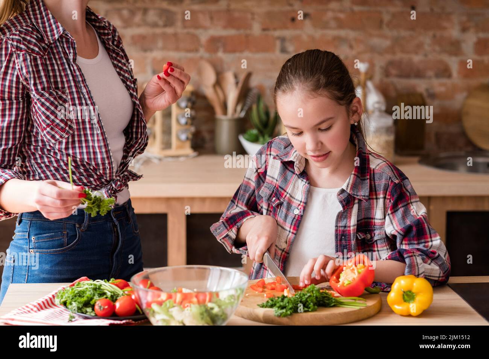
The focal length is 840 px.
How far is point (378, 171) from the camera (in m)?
1.771
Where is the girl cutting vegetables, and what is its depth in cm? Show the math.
Pixel: (328, 190)
Edges: (275, 84), (383, 289)
Apparent size = √((383 - 275)² + (289 - 84)²) = 232 px
Real size ≈ 48.2 cm
Distance = focal length · real size / apparent size = 840 · 48.2 / 232 = 174.5 cm
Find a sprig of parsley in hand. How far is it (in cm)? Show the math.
Pixel: (93, 199)
Edges: (68, 157), (105, 213)
Apparent size = √((105 - 68)² + (213 - 157)²) = 67 px
Real size ≈ 12.7 cm
Distance = focal length · real size / apparent size = 840 · 12.7 / 67 = 159.2 cm
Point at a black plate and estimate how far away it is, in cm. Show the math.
Pixel: (112, 318)
Edges: (58, 306), (146, 318)
Apparent size = √((146 - 58)² + (318 - 306)²) = 89 px
Real size ≈ 15.1 cm
Distance = focal length · real size / apparent size = 840 · 15.1 / 89 = 142.5 cm
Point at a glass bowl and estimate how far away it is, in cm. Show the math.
Pixel: (189, 294)
Edges: (136, 295), (243, 293)
Apparent size = √((243 - 136)² + (295 - 293)²) = 107 px
Real size ≈ 17.5 cm
Distance = focal length · real size / apparent size = 840 · 17.5 / 107 = 137.4 cm
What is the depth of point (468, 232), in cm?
246.6
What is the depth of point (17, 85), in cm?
160.5
